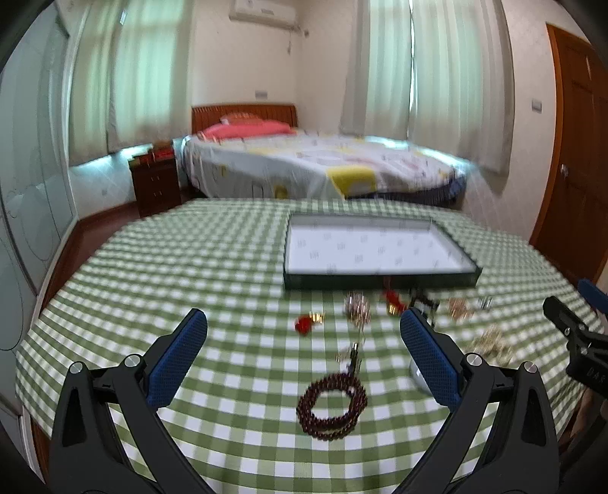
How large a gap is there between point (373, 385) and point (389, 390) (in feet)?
0.06

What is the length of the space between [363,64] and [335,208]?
1978 millimetres

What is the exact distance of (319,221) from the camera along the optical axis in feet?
1.61

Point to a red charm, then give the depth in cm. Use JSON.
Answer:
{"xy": [304, 324], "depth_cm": 26.0}

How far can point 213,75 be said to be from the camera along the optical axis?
6.374 feet

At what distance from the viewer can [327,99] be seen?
2318mm

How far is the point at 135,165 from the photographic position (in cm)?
156.8

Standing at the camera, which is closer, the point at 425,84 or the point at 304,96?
the point at 425,84

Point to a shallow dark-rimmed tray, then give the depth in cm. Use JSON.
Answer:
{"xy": [380, 282], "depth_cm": 31.4}

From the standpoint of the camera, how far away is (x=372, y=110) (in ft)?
5.98

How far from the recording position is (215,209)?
0.57 metres

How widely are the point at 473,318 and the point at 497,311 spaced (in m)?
0.06

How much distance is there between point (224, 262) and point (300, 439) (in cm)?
29.3

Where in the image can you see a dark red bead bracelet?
[331, 407]

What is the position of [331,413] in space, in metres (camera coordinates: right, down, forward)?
(0.025, 0.153, 0.173)

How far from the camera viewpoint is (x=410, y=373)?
203mm

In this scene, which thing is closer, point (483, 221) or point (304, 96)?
point (483, 221)

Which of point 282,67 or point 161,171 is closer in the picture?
point 161,171

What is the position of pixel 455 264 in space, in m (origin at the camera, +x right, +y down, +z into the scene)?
(0.289, 0.036, 0.383)

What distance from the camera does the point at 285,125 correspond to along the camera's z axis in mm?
2248
